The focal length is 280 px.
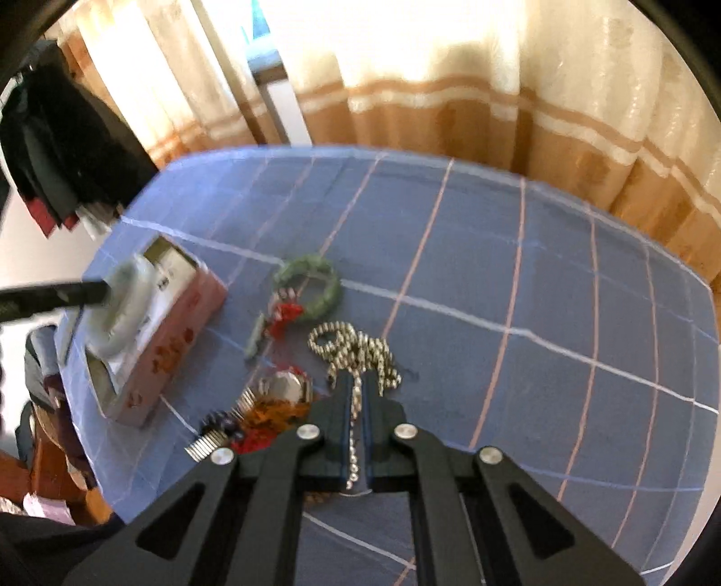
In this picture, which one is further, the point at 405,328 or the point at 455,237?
the point at 455,237

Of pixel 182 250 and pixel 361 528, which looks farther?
pixel 182 250

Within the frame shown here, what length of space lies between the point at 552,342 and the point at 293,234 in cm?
27.1

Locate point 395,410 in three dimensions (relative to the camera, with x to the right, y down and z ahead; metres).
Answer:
(0.015, 0.037, 0.093)

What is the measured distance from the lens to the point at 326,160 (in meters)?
0.336

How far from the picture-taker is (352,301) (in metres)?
0.233

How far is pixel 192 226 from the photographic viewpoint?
351 mm

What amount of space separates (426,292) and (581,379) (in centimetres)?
15.2

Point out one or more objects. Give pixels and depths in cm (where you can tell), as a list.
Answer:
- bangle [120, 311]
- green bracelet [311, 284]
- silver bead chain [356, 352]
- red-corded pendant [282, 316]: 21.9 cm
- watch [284, 386]: 20.3 cm
- box [180, 334]: 23.6 cm

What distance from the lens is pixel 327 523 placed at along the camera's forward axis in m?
0.151

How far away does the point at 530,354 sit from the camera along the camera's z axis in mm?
176

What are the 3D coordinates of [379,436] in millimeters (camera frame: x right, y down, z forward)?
(8, 39, 78)

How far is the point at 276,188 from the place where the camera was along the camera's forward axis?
1.107 ft

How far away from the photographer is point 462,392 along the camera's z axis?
177 mm

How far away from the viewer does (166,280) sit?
0.307 m

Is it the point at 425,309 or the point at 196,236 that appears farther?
the point at 196,236

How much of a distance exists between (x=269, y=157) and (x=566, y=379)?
0.471 m

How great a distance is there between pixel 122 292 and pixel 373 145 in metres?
0.651
